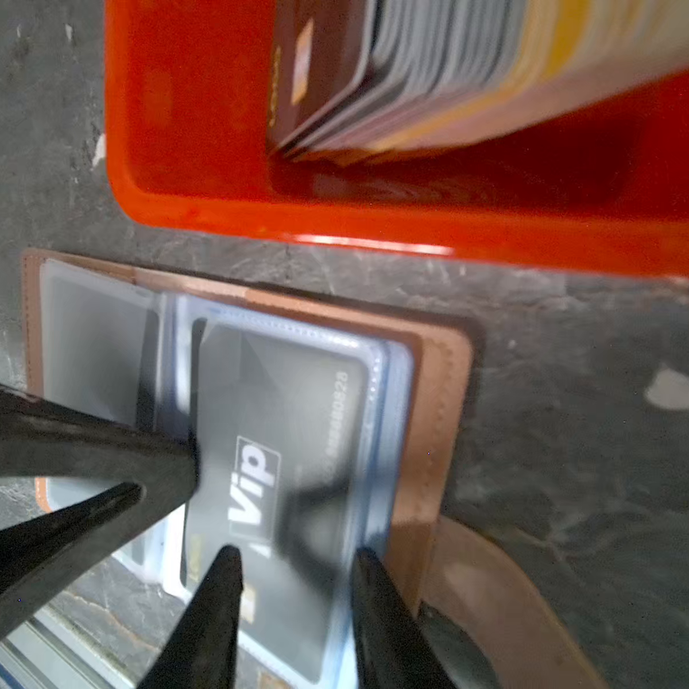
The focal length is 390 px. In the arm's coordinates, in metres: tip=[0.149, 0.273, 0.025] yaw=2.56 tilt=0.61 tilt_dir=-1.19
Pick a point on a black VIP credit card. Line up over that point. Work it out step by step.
Black VIP credit card: at (280, 395)
Spot straight below the gripper: (307, 547)
Offset right in the image: about -0.008 m
Offset up in the image: about 0.038 m
Image right, in the arm's axes = (cos(yaw), sin(yaw)) = (cos(2.56), sin(2.56)) = (-0.836, 0.549)
Image up, in the arm's axes = (-sin(yaw), cos(yaw)) = (-0.549, -0.836)
Move = offset right * image right + offset up * image up = -0.008 * (-0.836, 0.549) + 0.038 * (-0.549, -0.836) = (-0.014, -0.036) m
Goal = tip + move = (0.149, 0.273) + (-0.014, -0.036) = (0.135, 0.237) m
Length of the move = sqrt((-0.014)^2 + (-0.036)^2) = 0.039 m
Lined up already (within 0.02 m)? 0.039 >= 0.02, so no
